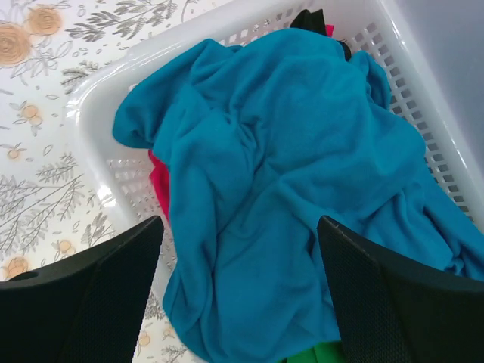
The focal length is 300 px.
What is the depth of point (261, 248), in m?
0.190
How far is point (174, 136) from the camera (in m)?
0.184
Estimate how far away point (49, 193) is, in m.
0.278
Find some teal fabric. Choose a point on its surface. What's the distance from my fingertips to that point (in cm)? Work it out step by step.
Where the fingertips would meet: pixel (239, 223), depth ≈ 14.9 cm
Teal fabric: pixel (274, 134), depth ≈ 18.2 cm
Forward = object depth - fingertip depth = 18.2 - 14.9 = 3.3 cm
Right of the fingertips ≈ 2.1 cm
Down from the fingertips ≈ -5.0 cm
Total distance = √(forward² + right² + down²) = √(3.3² + 2.1² + (-5.0)²) = 6.3 cm
